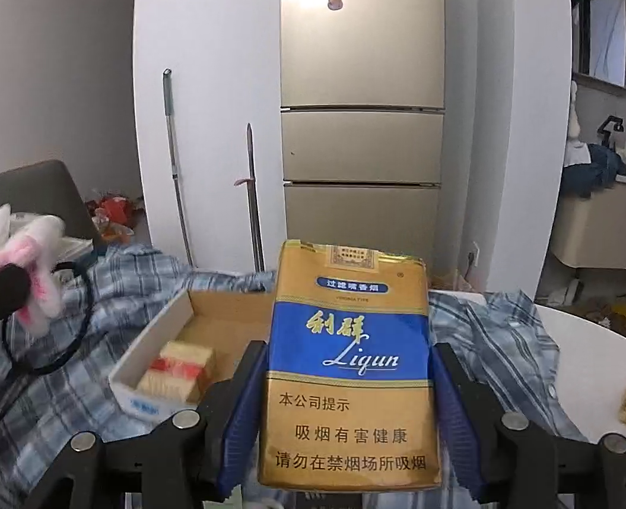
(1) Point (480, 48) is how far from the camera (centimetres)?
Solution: Estimated at 127.9 cm.
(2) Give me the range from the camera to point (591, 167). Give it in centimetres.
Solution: The depth is 102.4 cm.
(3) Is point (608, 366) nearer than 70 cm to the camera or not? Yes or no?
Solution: yes
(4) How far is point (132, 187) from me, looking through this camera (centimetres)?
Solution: Maybe 341.6 cm.
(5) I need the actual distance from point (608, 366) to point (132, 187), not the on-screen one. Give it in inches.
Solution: They're about 154.0 in apart.
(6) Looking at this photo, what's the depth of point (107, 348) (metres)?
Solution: 0.373 m.
